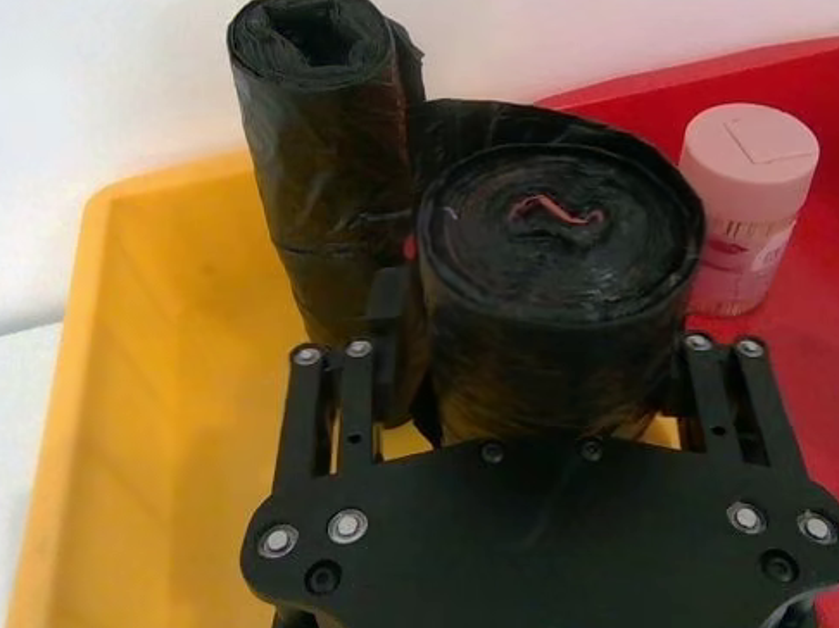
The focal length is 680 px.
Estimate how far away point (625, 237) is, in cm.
13.0
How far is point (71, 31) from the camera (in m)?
0.262
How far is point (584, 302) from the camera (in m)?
0.117
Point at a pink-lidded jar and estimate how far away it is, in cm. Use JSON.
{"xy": [750, 154], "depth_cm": 26.6}
